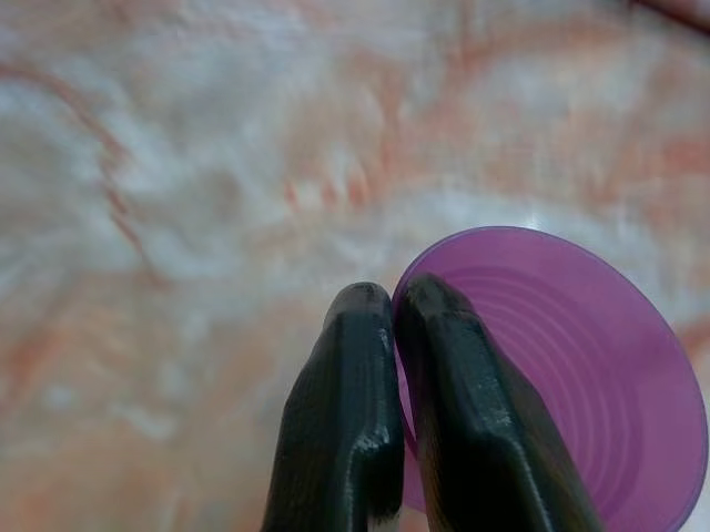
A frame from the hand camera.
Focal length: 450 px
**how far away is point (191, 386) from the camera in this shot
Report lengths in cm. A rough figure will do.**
The depth of point (191, 386) is 20 cm.

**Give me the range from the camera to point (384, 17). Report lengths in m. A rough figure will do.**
In this image, the depth of point (384, 17) is roughly 0.47 m.

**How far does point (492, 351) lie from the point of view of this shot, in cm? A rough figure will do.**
Relative to the camera, point (492, 351) sits at a depth of 7 cm.

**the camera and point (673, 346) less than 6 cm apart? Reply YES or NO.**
NO.

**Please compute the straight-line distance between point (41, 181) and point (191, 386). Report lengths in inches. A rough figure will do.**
The distance from point (41, 181) to point (191, 386) is 8 in.

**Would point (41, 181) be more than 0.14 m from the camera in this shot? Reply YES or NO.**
YES.

